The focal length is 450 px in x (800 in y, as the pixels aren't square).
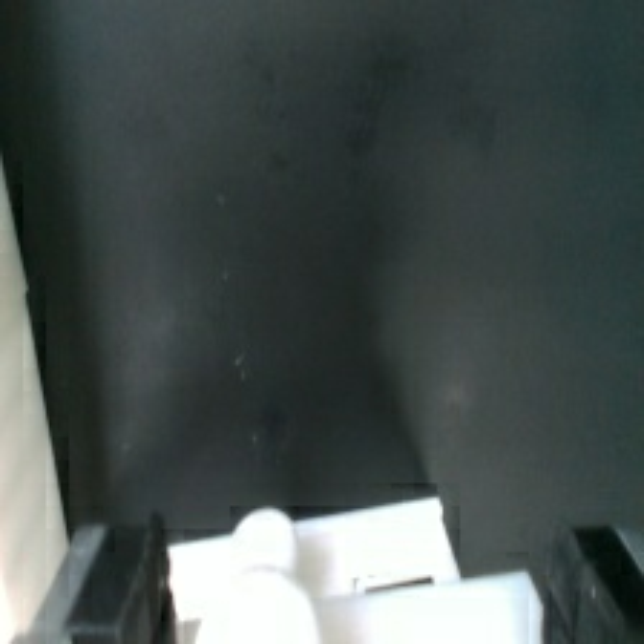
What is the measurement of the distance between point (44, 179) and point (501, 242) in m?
0.13

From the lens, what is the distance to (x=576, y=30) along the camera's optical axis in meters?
0.13

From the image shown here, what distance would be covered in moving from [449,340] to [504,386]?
21 mm

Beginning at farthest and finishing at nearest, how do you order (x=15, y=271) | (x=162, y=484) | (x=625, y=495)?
1. (x=625, y=495)
2. (x=162, y=484)
3. (x=15, y=271)

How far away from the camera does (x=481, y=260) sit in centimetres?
13.6

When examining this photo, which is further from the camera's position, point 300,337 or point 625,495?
point 625,495

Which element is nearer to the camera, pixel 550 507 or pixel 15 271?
pixel 15 271

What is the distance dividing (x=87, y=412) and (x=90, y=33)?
0.194 feet

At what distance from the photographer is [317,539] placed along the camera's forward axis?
143mm

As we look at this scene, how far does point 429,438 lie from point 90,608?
104mm

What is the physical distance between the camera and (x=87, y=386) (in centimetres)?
13.0

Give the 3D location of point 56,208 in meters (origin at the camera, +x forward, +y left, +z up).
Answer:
(0.120, 0.071, 0.016)

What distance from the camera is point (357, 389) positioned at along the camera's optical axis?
0.460 feet

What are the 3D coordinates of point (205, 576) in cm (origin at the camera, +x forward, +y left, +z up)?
(13.2, 3.5, -4.2)

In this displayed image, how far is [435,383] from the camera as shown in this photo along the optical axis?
143mm

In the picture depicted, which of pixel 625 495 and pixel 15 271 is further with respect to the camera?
pixel 625 495

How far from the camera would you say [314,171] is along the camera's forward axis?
126 millimetres

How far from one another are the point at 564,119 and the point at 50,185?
141mm

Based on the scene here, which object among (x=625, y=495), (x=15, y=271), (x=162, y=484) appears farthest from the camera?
(x=625, y=495)

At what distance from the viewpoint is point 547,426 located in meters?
0.15

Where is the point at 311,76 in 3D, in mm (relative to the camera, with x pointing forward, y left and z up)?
(121, 4, 36)

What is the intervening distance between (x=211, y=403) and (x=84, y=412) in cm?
3.5

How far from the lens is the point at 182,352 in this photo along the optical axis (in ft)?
0.43
